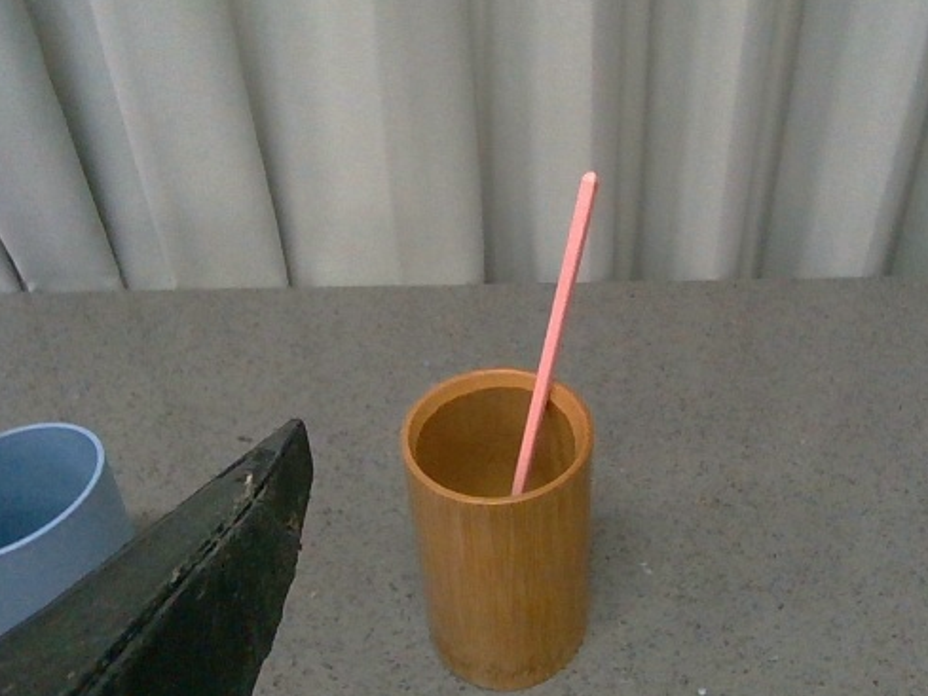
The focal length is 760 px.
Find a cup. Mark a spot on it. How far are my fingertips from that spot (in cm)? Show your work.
Where the fingertips would meet: at (604, 440), depth ≈ 10.0 cm
Cup: at (500, 554), depth ≈ 29.9 cm
Forward = object depth - fingertip depth = 29.9 - 10.0 = 19.9 cm
Right of the fingertips ≈ -2.6 cm
Down from the fingertips ≈ 9.0 cm
Straight-line distance = √(forward² + right² + down²) = √(19.9² + (-2.6)² + 9.0²) = 22.0 cm
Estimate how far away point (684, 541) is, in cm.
42.0
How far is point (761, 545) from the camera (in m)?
0.418
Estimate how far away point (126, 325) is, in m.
0.601
